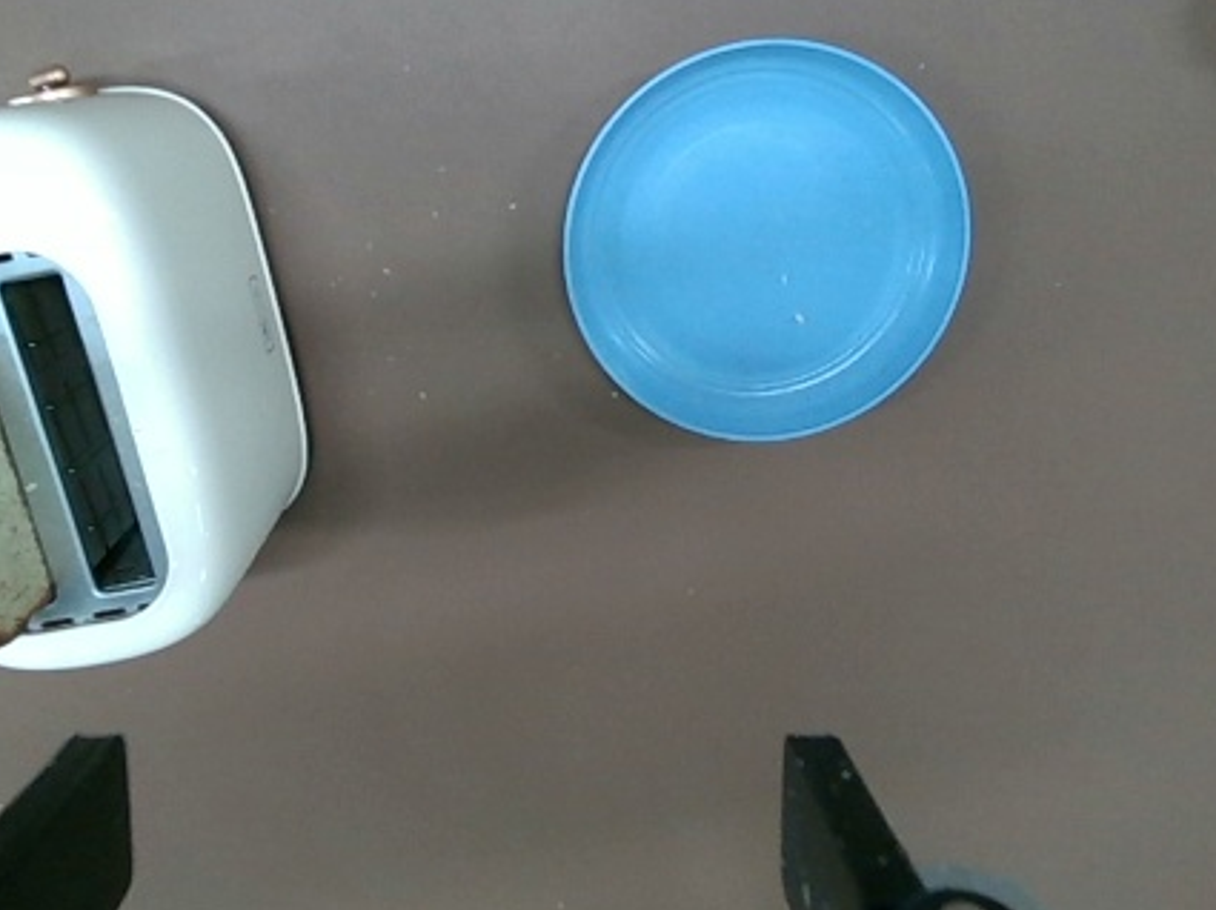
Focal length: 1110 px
Would swinging the camera left bring the toaster closer to the middle of the image?
Yes.
Scanning sideways across the image, starting from which edge, left or right, would the toaster turn up later?
Right.
